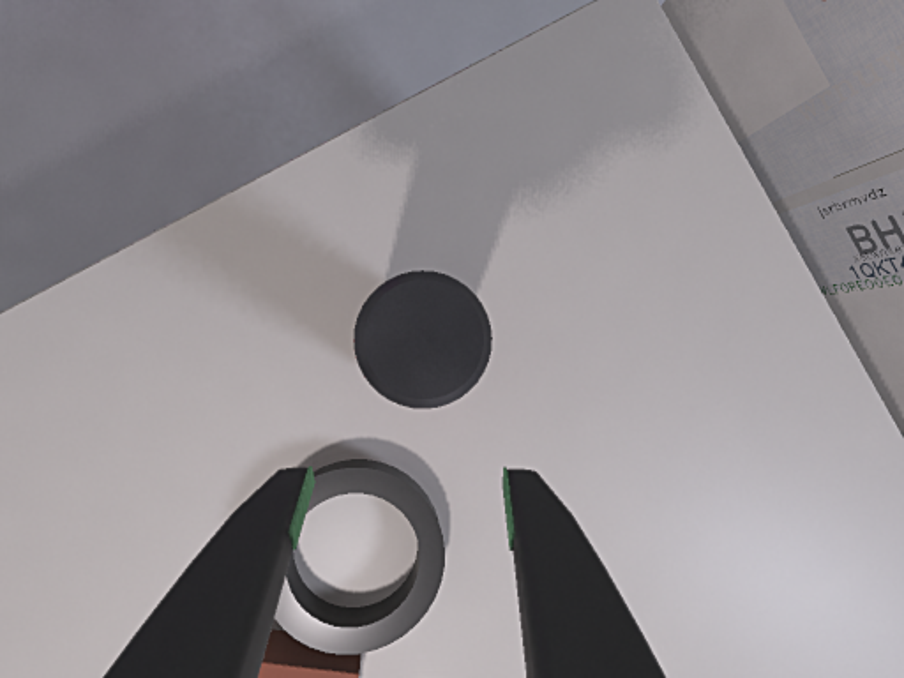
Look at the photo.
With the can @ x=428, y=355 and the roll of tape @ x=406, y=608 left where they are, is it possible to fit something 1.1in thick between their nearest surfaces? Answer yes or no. Yes.
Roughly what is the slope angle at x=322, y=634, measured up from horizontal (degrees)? 1
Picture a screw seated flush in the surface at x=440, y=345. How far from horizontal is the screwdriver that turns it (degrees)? 90
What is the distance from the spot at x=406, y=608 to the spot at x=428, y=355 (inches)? 7.2
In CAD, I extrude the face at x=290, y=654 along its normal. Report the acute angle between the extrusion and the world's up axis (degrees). 90
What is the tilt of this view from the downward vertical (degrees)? 7
